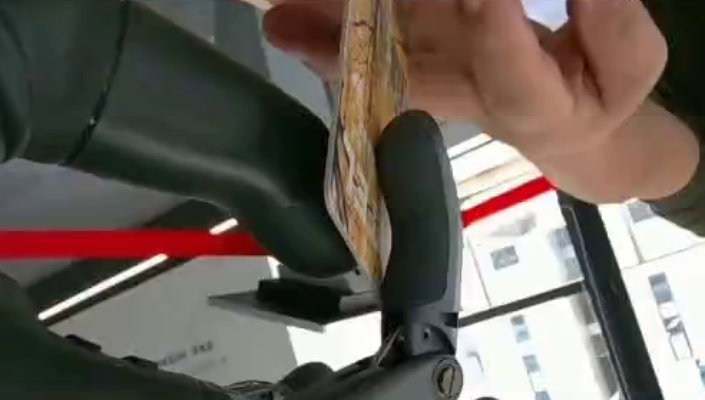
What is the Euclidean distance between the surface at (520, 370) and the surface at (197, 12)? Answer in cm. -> 238.3 cm
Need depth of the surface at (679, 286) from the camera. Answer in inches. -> 109.4 in
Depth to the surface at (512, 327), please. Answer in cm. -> 326.3 cm
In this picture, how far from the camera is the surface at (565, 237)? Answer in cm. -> 323.4 cm
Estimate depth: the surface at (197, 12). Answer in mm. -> 1853 mm
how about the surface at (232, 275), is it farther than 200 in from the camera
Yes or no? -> no
